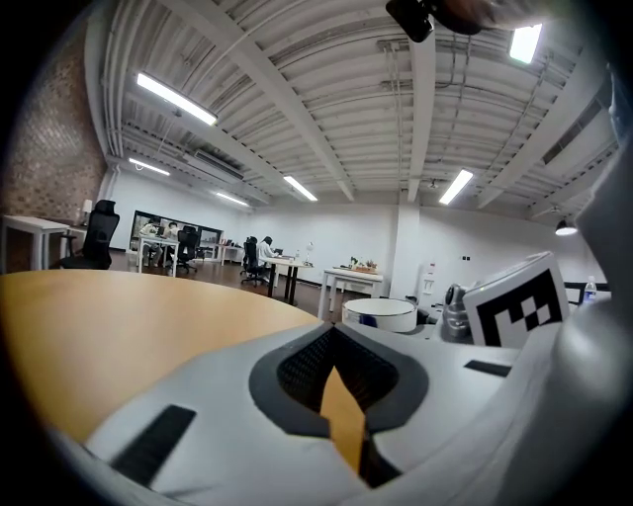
* **deeper object, the point at (x=232, y=131) vs the point at (x=459, y=249):** the point at (x=459, y=249)
* **straight-line distance the point at (x=459, y=249) to the point at (x=288, y=254):** 4.57 metres
* **distance the point at (x=414, y=131) to the point at (x=369, y=174):** 1.57 metres
* **camera range to the point at (x=288, y=254):** 4.27 metres
* **the point at (x=432, y=293) distance to camera:** 2.98 metres
* **the point at (x=369, y=174) vs the point at (x=253, y=132) farther:** the point at (x=369, y=174)
